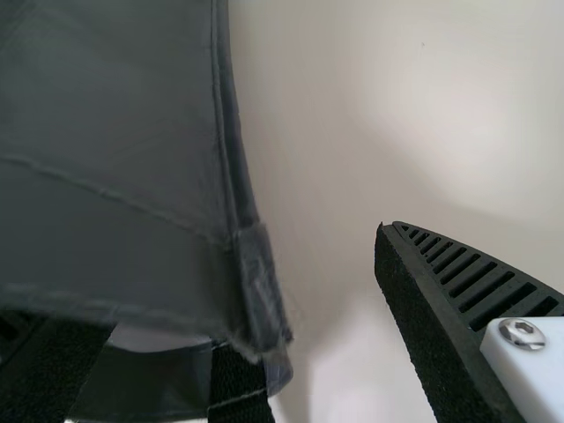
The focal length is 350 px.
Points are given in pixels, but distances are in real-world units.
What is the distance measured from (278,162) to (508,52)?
123 mm

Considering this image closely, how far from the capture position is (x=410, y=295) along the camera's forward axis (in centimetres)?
8.7

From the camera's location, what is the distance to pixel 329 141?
184mm

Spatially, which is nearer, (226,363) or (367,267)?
(226,363)

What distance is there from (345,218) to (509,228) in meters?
0.067

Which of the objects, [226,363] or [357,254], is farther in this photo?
[357,254]

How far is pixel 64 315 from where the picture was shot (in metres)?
0.078

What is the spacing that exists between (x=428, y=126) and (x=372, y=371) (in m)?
0.113

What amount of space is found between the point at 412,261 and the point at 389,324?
0.060 m

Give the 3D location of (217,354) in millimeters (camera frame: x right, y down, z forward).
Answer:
(-26, 57, 136)

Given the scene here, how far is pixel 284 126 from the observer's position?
0.199 m

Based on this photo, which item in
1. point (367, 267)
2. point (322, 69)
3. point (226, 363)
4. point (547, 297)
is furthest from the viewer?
point (322, 69)

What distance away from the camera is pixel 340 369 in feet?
0.467

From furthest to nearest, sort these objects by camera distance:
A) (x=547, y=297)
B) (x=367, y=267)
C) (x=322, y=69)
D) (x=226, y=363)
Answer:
(x=322, y=69), (x=367, y=267), (x=226, y=363), (x=547, y=297)

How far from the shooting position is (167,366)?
13.8 cm

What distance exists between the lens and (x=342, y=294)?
153mm

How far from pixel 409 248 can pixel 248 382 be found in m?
0.075

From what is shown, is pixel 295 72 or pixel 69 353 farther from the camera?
pixel 295 72

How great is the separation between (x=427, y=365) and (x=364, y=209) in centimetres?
9.3

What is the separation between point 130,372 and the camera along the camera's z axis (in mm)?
134

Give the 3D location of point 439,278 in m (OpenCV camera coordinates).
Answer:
(0.038, 0.017, 0.084)

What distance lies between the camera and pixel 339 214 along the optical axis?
16.7 centimetres

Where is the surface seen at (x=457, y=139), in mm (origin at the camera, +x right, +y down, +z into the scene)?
(80, -32, 157)
